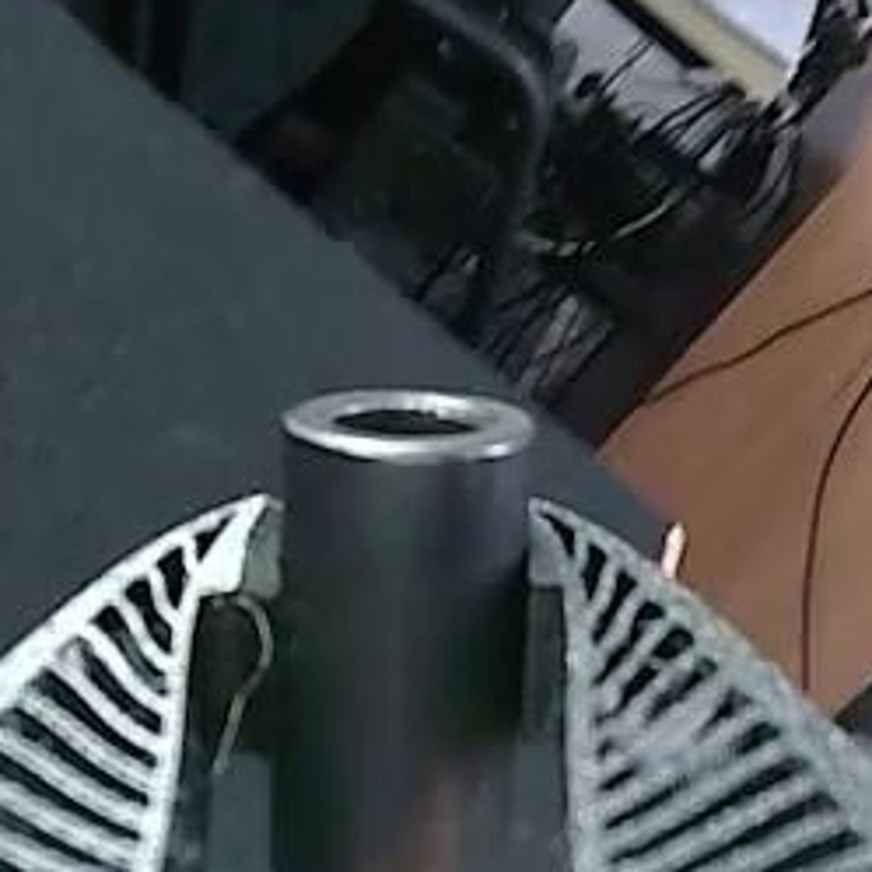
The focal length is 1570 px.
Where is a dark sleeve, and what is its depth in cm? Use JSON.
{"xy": [390, 684], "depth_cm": 12.1}
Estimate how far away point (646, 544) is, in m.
0.397
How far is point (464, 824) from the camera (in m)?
0.125
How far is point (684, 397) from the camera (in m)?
1.172
